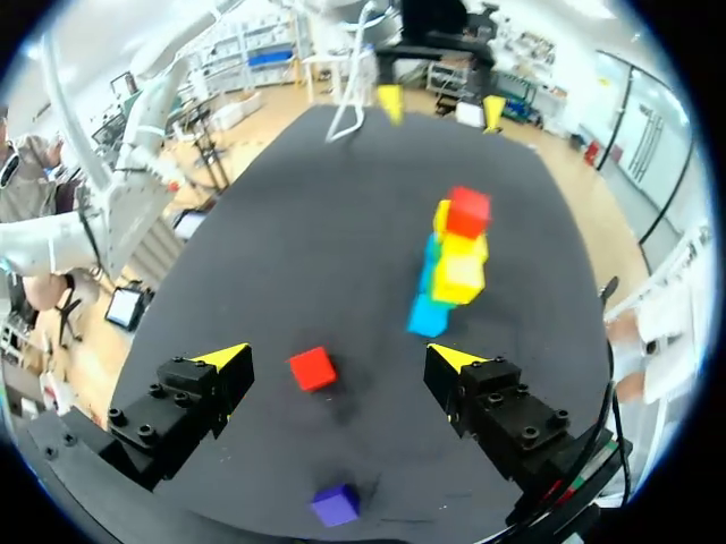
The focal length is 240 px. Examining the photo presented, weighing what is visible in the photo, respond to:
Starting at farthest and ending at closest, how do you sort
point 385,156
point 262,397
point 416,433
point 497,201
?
point 385,156 → point 497,201 → point 262,397 → point 416,433

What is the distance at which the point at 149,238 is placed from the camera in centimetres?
45.4

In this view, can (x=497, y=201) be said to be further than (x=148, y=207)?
No

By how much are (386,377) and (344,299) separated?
0.09 meters

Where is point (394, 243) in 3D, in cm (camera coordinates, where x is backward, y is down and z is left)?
(-29.5, -2.6, -5.8)

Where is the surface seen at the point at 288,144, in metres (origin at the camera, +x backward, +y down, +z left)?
(-0.450, -0.251, 0.123)

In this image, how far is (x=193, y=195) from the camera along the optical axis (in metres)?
1.59

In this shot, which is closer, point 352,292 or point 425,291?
point 425,291

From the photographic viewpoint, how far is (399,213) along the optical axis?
0.32 m

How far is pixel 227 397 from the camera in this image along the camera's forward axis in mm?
73

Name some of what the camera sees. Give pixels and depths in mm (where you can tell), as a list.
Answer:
- purple cube (337,503)
- loose red cube (312,367): 186 mm

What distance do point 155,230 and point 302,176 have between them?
43.5 cm

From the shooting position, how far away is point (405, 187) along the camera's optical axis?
1.170 feet

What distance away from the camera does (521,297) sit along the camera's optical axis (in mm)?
243

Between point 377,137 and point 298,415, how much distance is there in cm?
49.8

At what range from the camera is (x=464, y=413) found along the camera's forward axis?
0.202 ft

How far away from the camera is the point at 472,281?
0.525 ft

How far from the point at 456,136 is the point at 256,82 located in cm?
461.9
